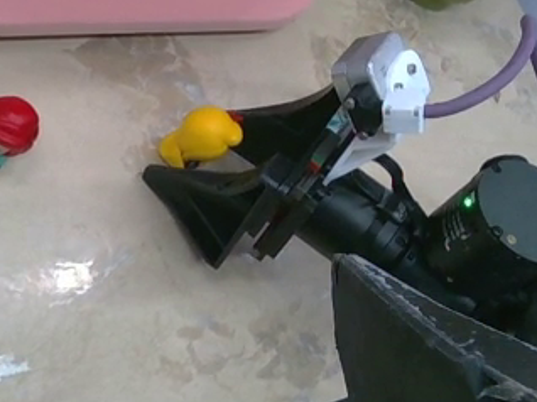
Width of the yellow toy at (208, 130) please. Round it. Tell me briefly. roughly 3 cm
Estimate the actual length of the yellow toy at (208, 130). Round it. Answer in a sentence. I'd put the yellow toy at (208, 130) at 5 cm.
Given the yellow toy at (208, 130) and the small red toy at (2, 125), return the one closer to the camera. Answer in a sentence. It's the small red toy.
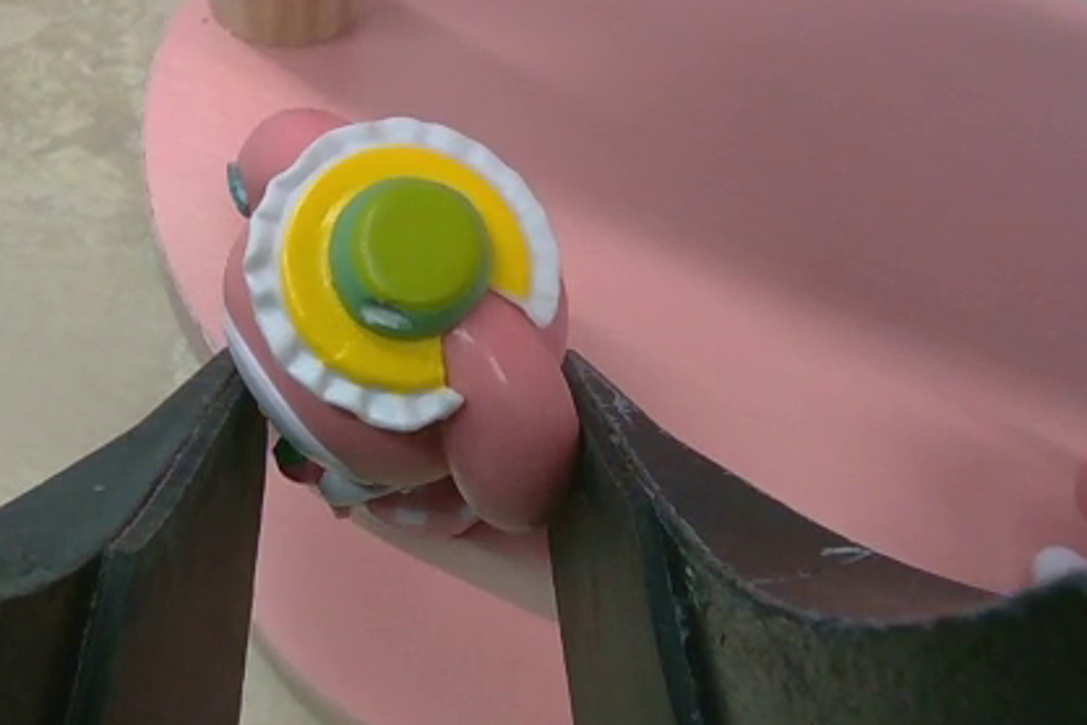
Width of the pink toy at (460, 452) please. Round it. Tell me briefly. roughly 4 cm
